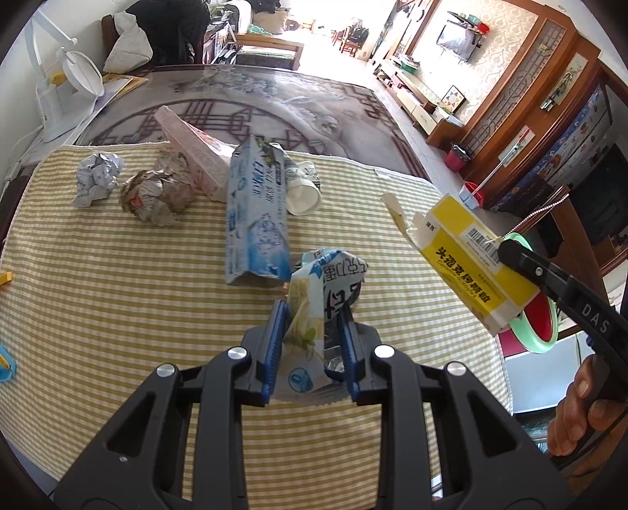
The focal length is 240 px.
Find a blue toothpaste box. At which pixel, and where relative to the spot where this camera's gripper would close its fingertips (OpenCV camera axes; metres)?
(255, 212), offset (-0.048, -0.064, 0.071)

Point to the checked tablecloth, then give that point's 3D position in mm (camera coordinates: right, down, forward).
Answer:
(117,294), at (-193, 48, 179)

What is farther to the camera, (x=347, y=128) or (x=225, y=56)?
(x=225, y=56)

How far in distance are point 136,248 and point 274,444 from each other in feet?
0.772

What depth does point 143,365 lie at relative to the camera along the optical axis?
0.158 metres

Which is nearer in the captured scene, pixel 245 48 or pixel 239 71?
pixel 239 71

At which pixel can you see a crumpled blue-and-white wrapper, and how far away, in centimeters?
(334, 275), 10.7 centimeters

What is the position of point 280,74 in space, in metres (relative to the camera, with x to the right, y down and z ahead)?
(-0.084, -0.449, 0.511)

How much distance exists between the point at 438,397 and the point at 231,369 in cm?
6.9

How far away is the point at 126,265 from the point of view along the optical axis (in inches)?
7.72

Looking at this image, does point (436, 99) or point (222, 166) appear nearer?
point (222, 166)

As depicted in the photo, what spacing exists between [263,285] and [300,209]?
0.099 meters

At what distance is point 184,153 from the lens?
0.245 metres

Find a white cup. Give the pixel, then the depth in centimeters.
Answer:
(302, 192), 25.5 centimeters

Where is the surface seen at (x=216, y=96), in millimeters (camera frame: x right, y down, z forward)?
(-191, -297, 386)

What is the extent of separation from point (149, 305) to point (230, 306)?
0.082m

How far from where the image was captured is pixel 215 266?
227 mm

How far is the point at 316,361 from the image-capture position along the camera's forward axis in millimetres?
91

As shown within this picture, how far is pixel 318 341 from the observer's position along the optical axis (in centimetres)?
9.2

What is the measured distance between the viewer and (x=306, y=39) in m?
3.230

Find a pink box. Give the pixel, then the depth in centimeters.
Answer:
(192, 153), 23.6 centimeters

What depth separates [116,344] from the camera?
156 millimetres

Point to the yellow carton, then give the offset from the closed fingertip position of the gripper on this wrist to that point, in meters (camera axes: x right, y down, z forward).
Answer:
(463, 266), offset (0.119, -0.019, 0.033)
